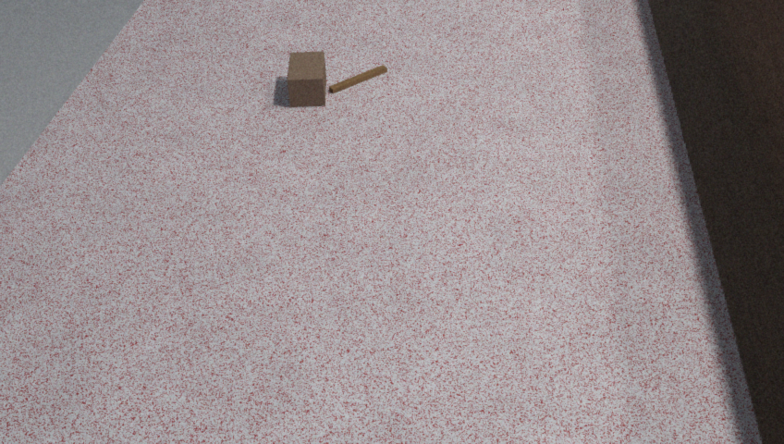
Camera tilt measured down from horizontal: 42 degrees
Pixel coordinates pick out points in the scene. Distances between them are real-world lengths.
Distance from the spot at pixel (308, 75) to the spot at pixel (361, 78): 9.2 cm
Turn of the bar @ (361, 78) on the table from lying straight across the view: 36 degrees
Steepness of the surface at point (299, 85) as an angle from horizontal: 90 degrees
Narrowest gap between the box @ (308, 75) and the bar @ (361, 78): 0.4 cm
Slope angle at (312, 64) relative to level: 0 degrees
